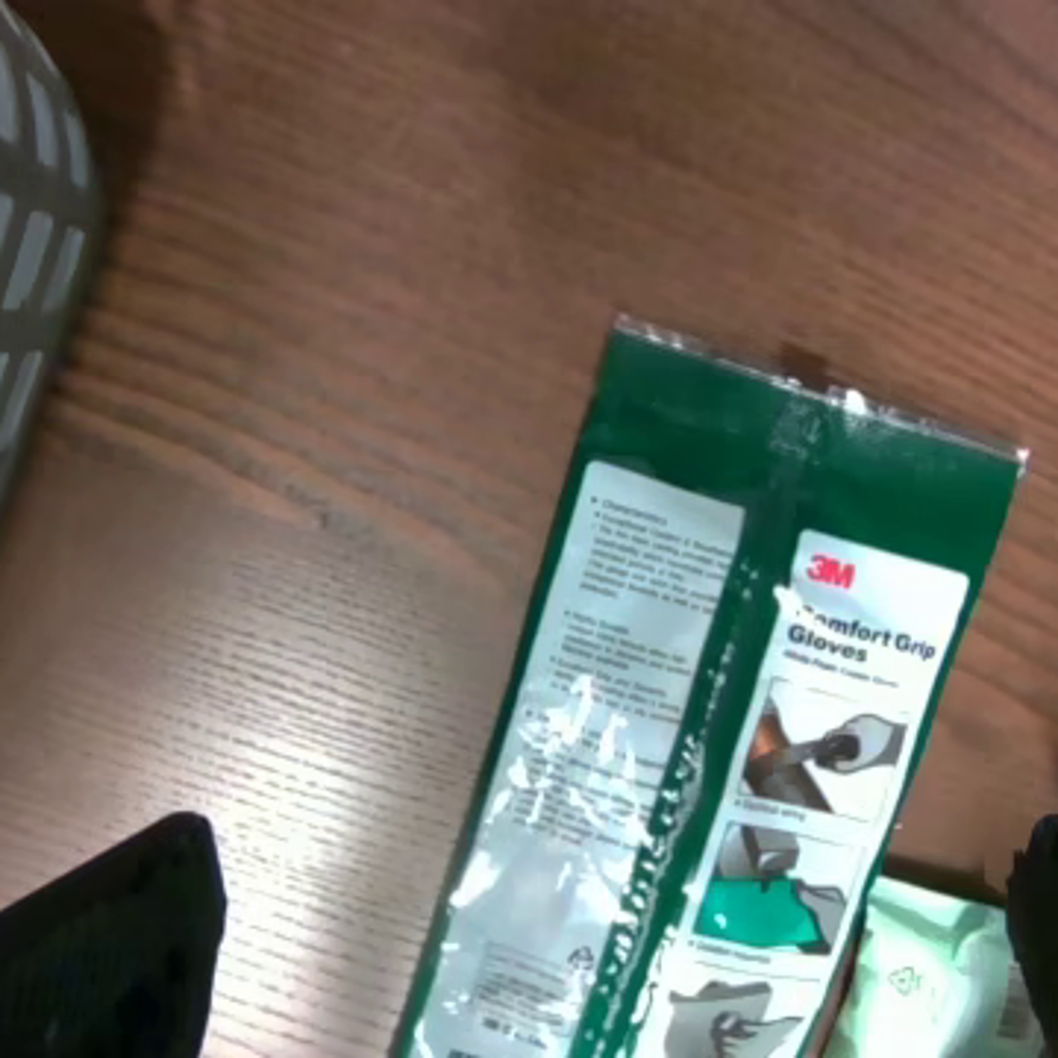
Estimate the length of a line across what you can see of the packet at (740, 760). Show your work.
Real size ≈ 13.4 cm
Opposite edges: (509, 685), (895, 810)
Size in the image = √((895 - 509)² + (810 - 685)²) = 406 px
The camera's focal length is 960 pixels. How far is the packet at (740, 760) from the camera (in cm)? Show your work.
Distance = focal length × real size / size in the image = 960 × 13.4 / 406 = 31.7 cm
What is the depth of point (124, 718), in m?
0.292
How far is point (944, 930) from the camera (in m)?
0.336
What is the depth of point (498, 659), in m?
0.304
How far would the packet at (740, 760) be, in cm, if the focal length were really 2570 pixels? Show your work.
Distance = focal length × real size / size in the image = 2570 × 13.4 / 406 = 84.8 cm
